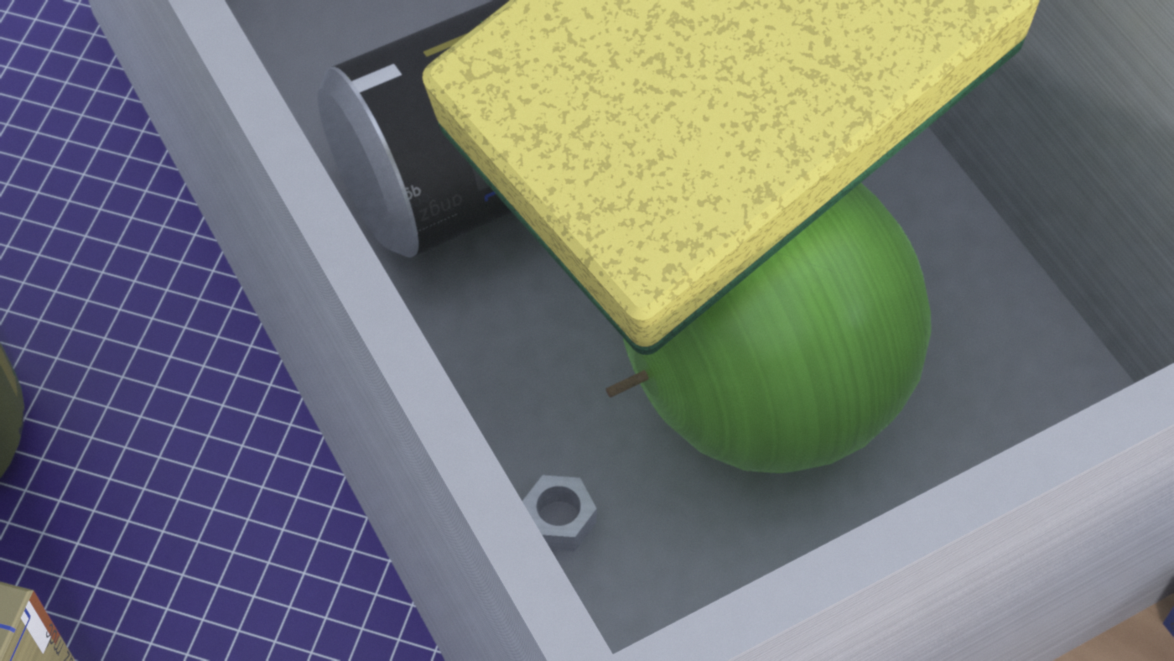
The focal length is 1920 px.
Question: How much distance separates the camera from pixel 264,73?
Answer: 15.7 in.

Question: What is the distance between the camera and pixel 1105,606?
Answer: 17.4 in.

Question: Need the closer of pixel 709,195 and pixel 153,201 to the camera.
Answer: Pixel 709,195.

